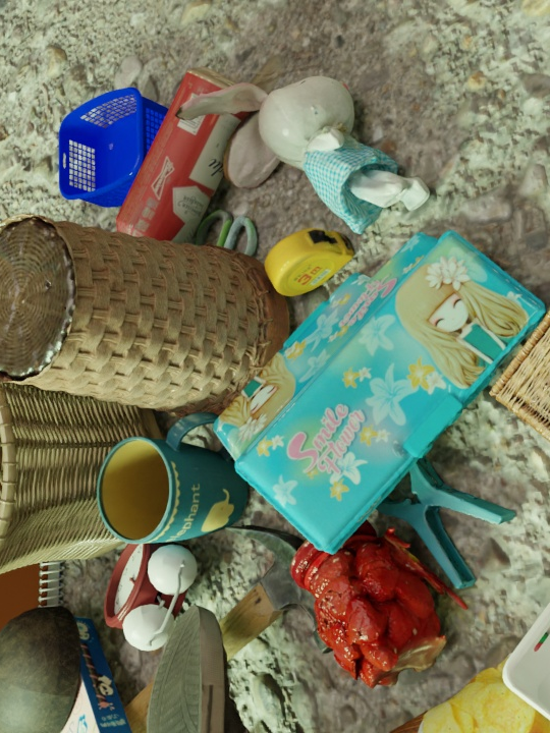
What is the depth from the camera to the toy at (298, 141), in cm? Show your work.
Edge pixels: (236, 84), (421, 206)
True size parallel to the image plane ≈ 17.4 cm
Size in the image = √((421 - 236)² + (206 - 84)²) = 222 px
Focal length ≈ 930 px
Depth = focal length · true size / size in the image = 930 · 17.4 / 222 = 72.9 cm
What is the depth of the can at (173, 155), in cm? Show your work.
Edge pixels: (226, 79), (149, 237)
True size parallel to the image plane ≈ 15.5 cm
Size in the image = √((226 - 149)² + (237 - 79)²) = 176 px
Depth = focal length · true size / size in the image = 930 · 15.5 / 176 = 81.9 cm
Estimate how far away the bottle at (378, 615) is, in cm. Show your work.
Edge pixels: (306, 541), (407, 664)
True size parallel to the image plane ≈ 11.3 cm
Size in the image = √((407 - 306)² + (664 - 541)²) = 159 px
Depth = focal length · true size / size in the image = 930 · 11.3 / 159 = 66.1 cm
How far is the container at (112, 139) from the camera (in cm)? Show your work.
Edge pixels: (129, 87), (74, 199)
True size parallel to the image plane ≈ 11.9 cm
Size in the image = √((129 - 74)² + (199 - 87)²) = 125 px
Depth = focal length · true size / size in the image = 930 · 11.9 / 125 = 88.5 cm
